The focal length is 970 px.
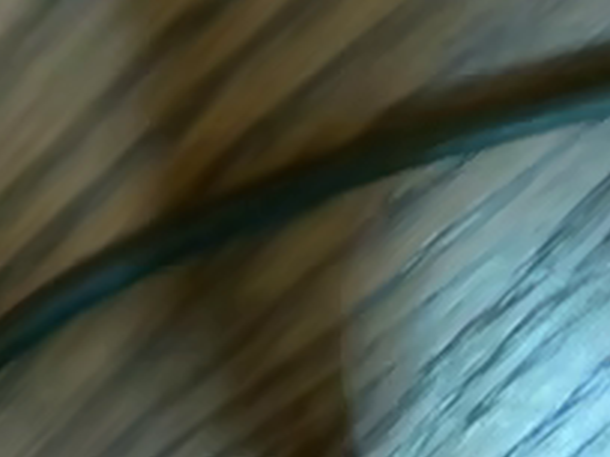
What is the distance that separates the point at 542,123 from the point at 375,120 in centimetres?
1.4

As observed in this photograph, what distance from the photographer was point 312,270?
9.1cm

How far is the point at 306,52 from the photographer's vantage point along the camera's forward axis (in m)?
0.08

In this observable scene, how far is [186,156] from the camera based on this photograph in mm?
86

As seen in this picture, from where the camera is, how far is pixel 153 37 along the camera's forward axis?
81mm

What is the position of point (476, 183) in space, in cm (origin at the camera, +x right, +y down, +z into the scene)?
(1.5, -0.4, 8.8)

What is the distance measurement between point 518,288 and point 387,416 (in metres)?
0.02

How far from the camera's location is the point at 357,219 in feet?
0.29

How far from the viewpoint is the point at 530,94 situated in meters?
0.09

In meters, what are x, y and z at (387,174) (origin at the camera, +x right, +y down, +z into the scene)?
(0.007, -0.005, 0.088)

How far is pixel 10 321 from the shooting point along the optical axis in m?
0.09

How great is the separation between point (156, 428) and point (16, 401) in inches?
0.57

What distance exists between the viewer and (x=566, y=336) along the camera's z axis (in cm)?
9.5

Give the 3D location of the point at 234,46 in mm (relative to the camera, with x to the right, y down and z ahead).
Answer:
(-6, -15, 82)

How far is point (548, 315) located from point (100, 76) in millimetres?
46

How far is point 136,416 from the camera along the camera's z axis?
0.317 ft
